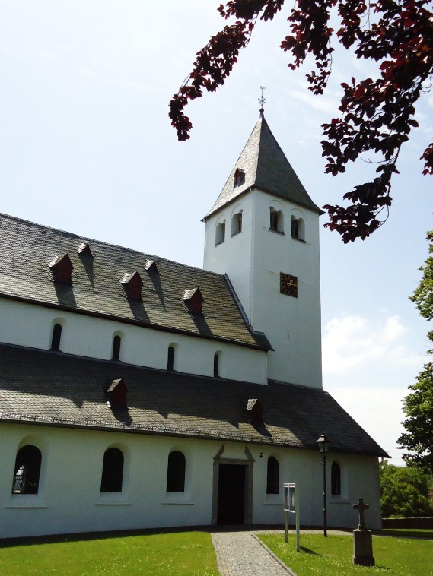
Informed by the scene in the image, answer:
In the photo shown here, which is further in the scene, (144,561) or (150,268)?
(150,268)

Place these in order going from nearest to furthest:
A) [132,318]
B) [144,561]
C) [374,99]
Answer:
[374,99] → [144,561] → [132,318]

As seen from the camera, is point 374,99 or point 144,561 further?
point 144,561

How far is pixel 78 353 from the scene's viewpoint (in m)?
20.9

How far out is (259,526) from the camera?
19.4 metres

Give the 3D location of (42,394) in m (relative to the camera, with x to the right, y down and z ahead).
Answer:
(-5.67, 3.50, 17.34)

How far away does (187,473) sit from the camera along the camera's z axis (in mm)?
19345

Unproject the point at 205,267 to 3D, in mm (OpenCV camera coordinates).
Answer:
(-637, -1201, 32469)

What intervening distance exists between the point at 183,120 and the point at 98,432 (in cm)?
1439

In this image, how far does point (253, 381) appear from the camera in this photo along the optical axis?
82.7 feet

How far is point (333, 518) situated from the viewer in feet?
71.9

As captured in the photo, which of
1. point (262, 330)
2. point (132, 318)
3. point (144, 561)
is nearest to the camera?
point (144, 561)

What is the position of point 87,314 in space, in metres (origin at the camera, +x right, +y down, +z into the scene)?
(-5.17, 1.10, 21.41)

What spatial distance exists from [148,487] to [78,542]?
14.6 ft

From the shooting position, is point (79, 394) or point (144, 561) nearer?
point (144, 561)

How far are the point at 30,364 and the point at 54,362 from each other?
1062mm

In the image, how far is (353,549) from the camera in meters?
12.3

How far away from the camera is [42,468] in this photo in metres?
16.6

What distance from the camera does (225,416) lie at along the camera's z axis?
2107 cm

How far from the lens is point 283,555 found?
39.0ft

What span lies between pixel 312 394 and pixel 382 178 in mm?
23655

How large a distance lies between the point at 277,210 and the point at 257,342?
8702 mm

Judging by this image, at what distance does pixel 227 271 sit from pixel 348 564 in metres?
20.5
